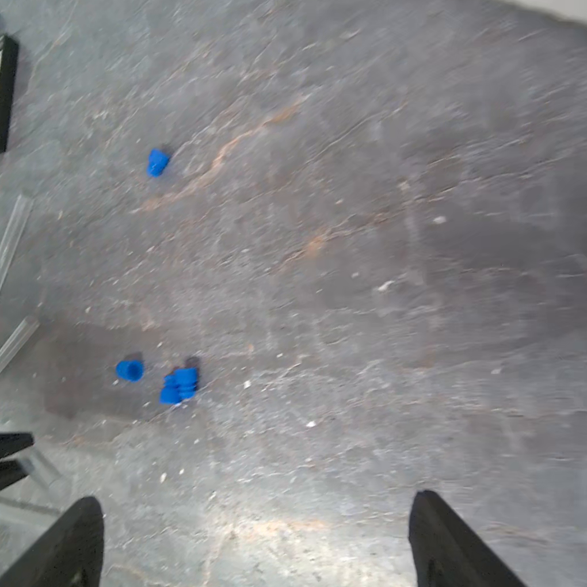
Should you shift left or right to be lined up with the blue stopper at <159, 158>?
Left.

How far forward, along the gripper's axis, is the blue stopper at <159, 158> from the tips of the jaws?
The blue stopper at <159, 158> is 29.5 cm ahead.

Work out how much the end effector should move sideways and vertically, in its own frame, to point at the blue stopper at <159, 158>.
It's 8.5 cm to the left and 4.6 cm up in the gripper's frame.

